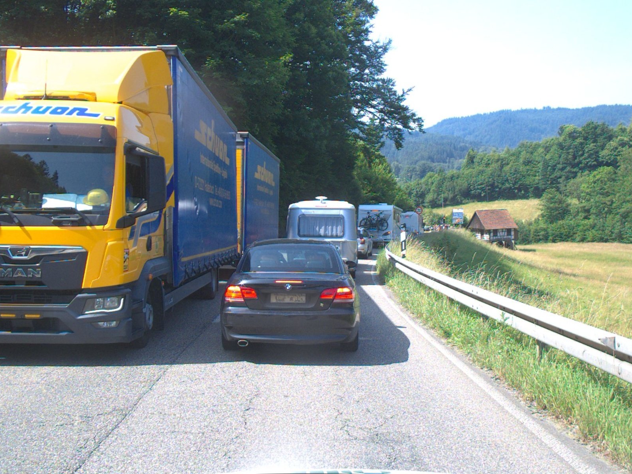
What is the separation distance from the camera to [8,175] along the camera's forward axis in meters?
8.73

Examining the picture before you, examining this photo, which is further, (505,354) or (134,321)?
(134,321)

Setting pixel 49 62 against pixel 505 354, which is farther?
pixel 49 62

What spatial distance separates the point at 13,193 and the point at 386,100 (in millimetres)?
60653

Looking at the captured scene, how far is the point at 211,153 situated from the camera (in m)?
12.4

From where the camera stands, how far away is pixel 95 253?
738 centimetres

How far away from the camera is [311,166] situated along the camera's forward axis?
53570 millimetres

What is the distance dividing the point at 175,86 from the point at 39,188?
7.92 ft

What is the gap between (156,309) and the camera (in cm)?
850

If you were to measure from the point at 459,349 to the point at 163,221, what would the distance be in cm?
439

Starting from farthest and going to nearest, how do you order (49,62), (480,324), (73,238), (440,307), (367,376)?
(440,307) → (49,62) → (480,324) → (73,238) → (367,376)

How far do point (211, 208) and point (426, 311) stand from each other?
4.49m

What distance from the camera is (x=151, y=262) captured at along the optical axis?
8.27 meters

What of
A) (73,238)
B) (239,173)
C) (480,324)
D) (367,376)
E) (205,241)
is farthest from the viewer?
(239,173)

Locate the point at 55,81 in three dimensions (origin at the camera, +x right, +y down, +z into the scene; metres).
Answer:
(-3.57, -2.03, 8.70)

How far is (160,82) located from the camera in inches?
367

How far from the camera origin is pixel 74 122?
778 cm

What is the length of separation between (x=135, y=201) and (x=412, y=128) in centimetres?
6949

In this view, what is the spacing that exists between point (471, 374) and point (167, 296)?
4.52 meters

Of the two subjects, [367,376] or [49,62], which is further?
[49,62]

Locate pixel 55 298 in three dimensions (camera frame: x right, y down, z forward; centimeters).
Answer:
(-305, 69, 742)

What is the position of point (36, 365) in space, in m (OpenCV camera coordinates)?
(-3.14, 1.38, 7.14)

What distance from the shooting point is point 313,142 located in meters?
44.8
